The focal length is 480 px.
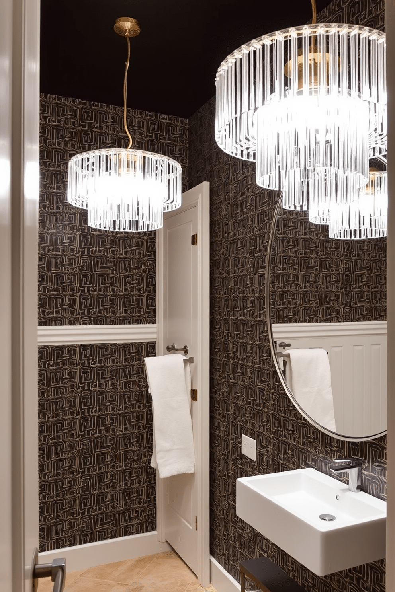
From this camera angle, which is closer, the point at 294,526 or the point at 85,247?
the point at 294,526

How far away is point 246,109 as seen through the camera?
1151mm

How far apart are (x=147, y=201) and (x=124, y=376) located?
140cm

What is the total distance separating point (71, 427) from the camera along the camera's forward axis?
2912mm

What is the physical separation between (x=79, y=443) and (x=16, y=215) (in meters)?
2.56

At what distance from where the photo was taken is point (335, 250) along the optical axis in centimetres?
183

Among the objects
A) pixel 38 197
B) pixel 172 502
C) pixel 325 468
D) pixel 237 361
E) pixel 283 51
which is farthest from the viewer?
pixel 172 502

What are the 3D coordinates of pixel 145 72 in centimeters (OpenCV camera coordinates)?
(-28, -122, 259)

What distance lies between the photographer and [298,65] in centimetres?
109

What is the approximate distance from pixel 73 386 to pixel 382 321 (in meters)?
1.94

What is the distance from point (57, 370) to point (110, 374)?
0.33 meters

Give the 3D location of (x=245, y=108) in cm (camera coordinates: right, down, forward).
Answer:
(12, -45, 115)

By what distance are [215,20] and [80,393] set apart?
2.16m

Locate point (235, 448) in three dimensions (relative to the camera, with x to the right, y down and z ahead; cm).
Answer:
(20, 83, 259)

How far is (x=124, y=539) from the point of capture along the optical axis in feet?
9.92

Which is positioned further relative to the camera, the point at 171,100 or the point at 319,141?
the point at 171,100

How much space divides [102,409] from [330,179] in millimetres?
2198

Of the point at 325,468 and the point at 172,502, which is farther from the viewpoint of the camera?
the point at 172,502

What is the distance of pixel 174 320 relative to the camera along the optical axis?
3.06 metres

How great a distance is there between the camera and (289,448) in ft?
7.03

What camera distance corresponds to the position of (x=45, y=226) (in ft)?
9.36

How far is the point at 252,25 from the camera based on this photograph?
2191 mm

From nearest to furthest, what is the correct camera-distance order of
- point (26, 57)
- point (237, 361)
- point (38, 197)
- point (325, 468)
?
point (26, 57), point (38, 197), point (325, 468), point (237, 361)
